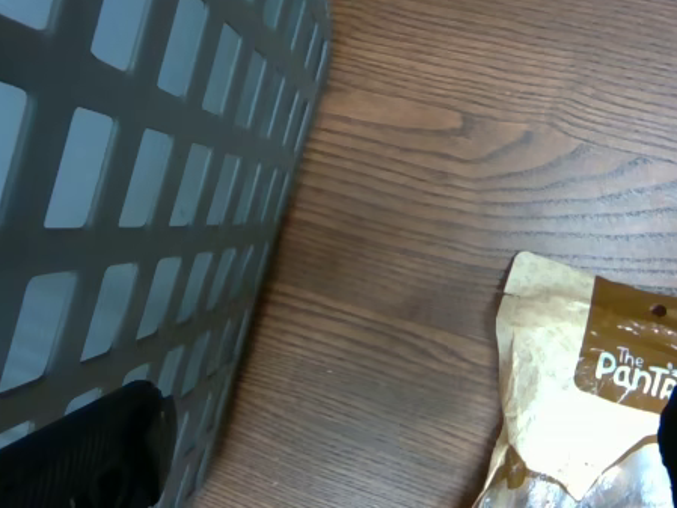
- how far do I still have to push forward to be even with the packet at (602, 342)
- 0.123 meters.
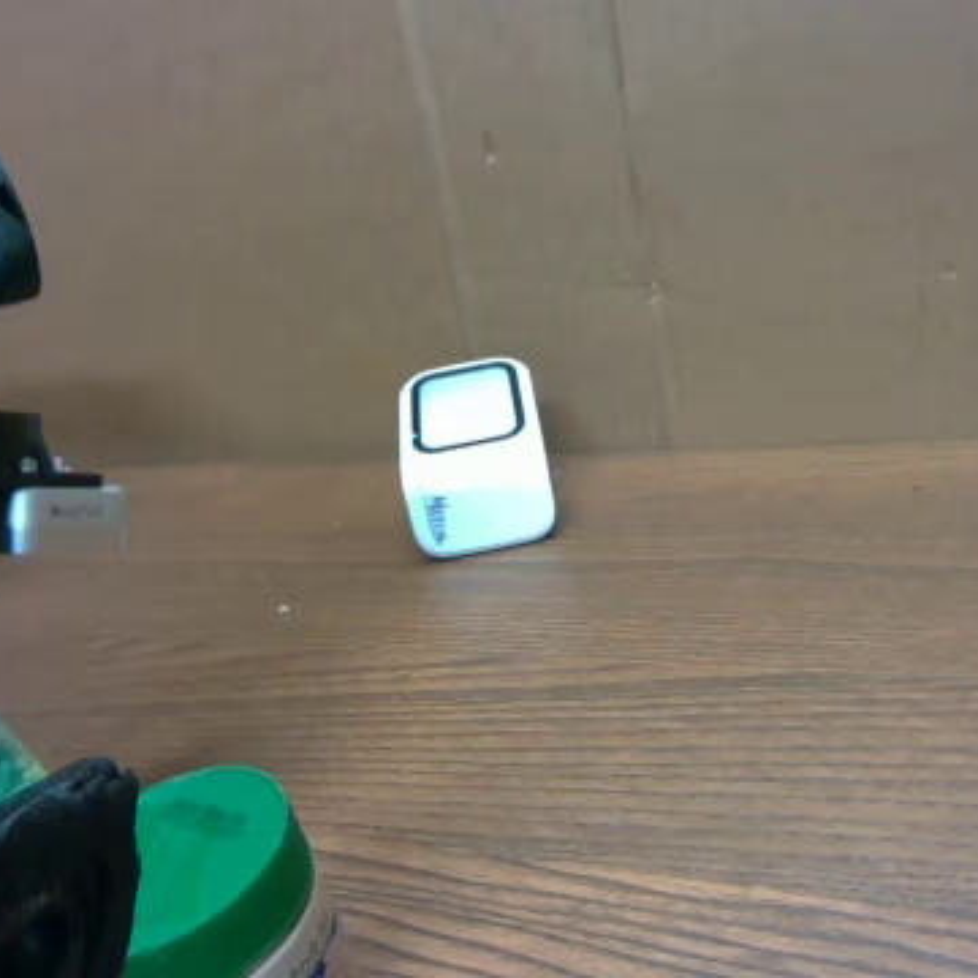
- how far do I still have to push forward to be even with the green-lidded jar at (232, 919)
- 0.084 meters.
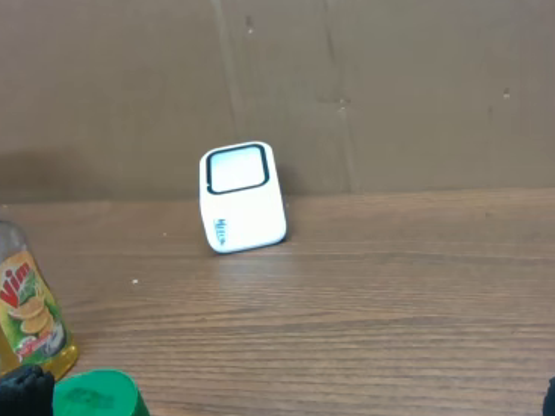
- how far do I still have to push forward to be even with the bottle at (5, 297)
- 0.233 meters.
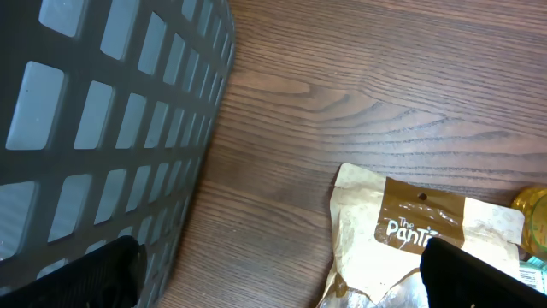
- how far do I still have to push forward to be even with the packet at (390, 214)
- 0.123 meters.
